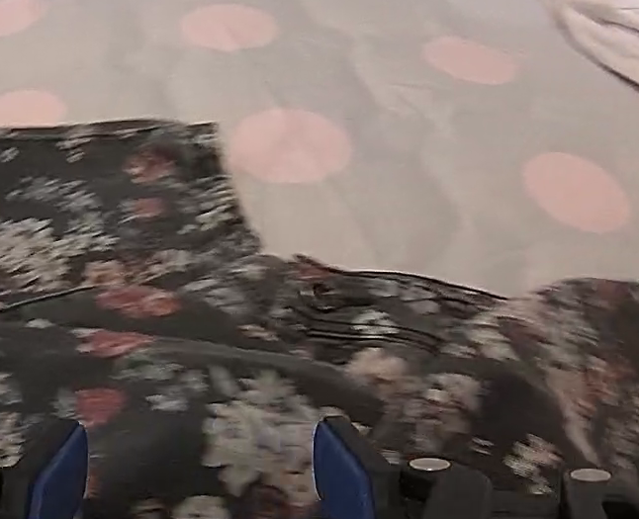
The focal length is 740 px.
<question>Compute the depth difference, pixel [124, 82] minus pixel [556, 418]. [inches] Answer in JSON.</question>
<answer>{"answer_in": 8.9}</answer>
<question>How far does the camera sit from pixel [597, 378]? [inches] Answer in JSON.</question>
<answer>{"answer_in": 9.7}</answer>
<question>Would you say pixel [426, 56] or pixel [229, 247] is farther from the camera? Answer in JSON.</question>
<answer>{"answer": "pixel [426, 56]"}</answer>
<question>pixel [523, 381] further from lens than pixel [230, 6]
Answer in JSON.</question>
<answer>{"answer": false}</answer>
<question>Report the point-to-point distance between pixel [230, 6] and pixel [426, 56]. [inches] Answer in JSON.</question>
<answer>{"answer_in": 6.0}</answer>
